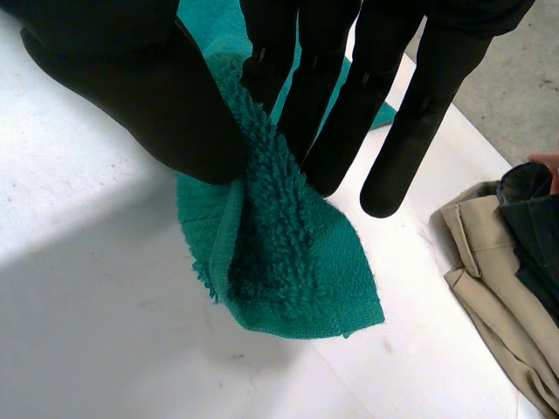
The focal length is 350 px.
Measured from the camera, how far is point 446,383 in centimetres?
20.7

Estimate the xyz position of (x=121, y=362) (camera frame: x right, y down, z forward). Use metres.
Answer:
(-0.056, 0.056, 0.123)

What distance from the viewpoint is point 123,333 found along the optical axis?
128 mm

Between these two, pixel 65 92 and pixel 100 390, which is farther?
pixel 65 92

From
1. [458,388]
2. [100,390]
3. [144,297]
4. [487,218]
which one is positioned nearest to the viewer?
[100,390]

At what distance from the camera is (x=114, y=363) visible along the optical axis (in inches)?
4.78

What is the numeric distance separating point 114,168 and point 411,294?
0.199m

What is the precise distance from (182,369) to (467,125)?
1.895ft

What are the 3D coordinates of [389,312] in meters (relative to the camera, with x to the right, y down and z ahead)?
(0.070, 0.066, 0.212)

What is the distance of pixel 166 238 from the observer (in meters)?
0.156

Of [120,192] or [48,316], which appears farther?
[120,192]

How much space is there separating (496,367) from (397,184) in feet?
0.679

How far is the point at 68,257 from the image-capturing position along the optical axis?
13.1cm

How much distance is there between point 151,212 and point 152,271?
0.028 m

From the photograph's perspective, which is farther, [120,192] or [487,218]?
[487,218]

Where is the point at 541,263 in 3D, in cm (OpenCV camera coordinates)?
(17.3, 3.7, 22.2)

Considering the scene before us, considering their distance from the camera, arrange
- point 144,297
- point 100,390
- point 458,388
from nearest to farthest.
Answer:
point 100,390 < point 144,297 < point 458,388

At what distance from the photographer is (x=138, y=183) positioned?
0.532 ft

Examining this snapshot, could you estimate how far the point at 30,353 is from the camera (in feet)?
0.363

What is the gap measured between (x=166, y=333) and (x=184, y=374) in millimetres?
17

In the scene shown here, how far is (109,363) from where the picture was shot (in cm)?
12.1

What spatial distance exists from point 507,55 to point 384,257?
1.523ft

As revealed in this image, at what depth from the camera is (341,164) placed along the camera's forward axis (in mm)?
132
